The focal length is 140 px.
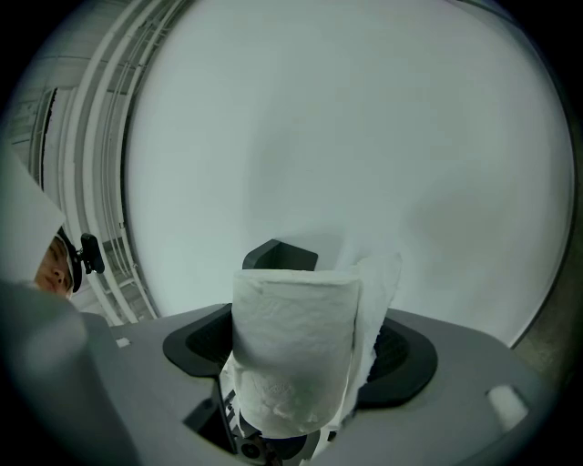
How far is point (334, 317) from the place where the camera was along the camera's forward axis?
0.07 meters

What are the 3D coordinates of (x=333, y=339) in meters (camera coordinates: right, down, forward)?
(0.024, 0.063, 0.069)

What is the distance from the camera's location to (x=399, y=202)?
0.18 m

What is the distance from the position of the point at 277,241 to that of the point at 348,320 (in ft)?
0.60

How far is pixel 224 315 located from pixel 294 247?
17.3 centimetres

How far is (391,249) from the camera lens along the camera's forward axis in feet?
0.67

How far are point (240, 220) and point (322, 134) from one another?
201 mm

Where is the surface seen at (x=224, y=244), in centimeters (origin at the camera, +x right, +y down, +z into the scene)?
(-14.3, 2.1, 27.0)

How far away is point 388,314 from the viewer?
69 millimetres

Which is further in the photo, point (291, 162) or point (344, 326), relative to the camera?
point (291, 162)

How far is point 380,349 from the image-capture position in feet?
0.21

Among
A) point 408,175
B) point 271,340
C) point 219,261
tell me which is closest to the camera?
point 271,340

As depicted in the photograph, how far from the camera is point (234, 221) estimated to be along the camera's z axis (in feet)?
0.82

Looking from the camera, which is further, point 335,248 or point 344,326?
point 335,248

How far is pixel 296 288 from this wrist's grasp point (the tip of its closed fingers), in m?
0.04

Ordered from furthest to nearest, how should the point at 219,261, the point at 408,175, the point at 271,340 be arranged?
the point at 219,261 > the point at 408,175 > the point at 271,340

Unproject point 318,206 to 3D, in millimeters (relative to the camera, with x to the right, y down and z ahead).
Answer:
(40, -45, 213)

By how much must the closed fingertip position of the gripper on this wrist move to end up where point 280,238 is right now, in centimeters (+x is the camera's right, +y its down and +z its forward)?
(-1.6, -4.5, 13.7)

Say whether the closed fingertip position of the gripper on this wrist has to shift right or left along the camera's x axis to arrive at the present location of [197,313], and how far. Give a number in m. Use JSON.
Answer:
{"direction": "left", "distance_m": 0.052}

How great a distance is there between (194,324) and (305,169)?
217mm

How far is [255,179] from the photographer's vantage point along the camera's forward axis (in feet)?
0.71

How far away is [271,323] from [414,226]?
0.831 ft

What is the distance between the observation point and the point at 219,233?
0.27 meters

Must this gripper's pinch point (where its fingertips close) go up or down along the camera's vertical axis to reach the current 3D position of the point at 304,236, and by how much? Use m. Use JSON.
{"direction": "up", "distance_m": 0.050}

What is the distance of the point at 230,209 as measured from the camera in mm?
244

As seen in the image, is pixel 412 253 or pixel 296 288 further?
pixel 412 253

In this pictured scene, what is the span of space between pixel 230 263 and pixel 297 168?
22.9 centimetres
